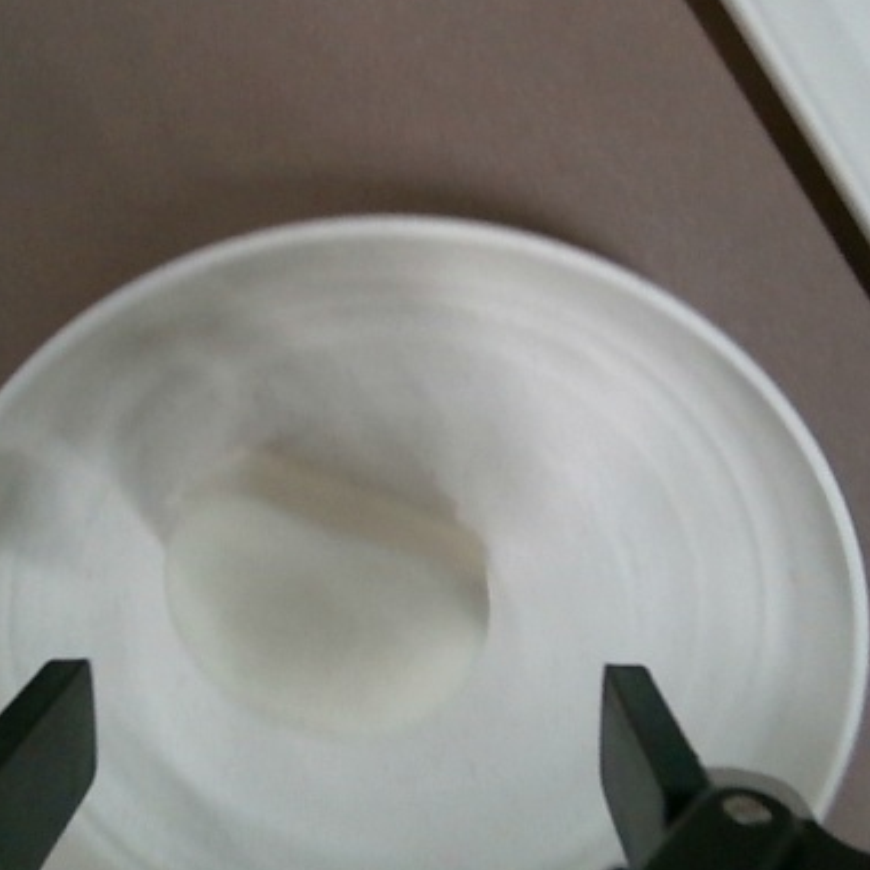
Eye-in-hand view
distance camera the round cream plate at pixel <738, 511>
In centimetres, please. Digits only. 19.0
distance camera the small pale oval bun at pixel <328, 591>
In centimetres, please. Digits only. 19.5
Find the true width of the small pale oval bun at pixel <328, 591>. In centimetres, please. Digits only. 7.4
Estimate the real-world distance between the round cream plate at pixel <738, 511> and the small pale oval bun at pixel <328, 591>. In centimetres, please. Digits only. 9.0
